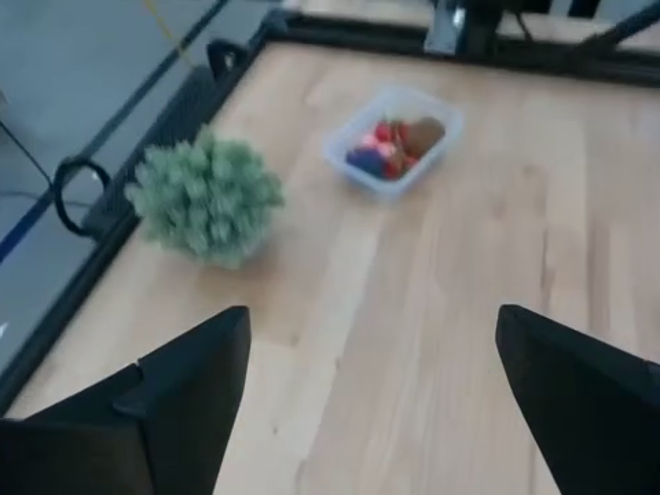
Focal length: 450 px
Please report the distance between the lens and pixel [404, 352]. In centimeters, please. Digits only.
45.0

Out of pixel [68, 244] and pixel [0, 132], which is closer in?
pixel [68, 244]

is pixel [88, 257] further away than 23cm from cam
Yes

Compute the depth of pixel [22, 215] in camera coordinates. In centimeters, please. Digits only.
176.2

Order pixel [228, 326] and pixel [150, 201] by distance to the camera: which is closest?
pixel [228, 326]

Checking: how far is pixel [228, 326] from pixel [404, 352] in centimeters? Digits only.
38.3

What is the true 3D distance from pixel [88, 257] to pixel [0, 132] in centimeters? Digits only.
203.3

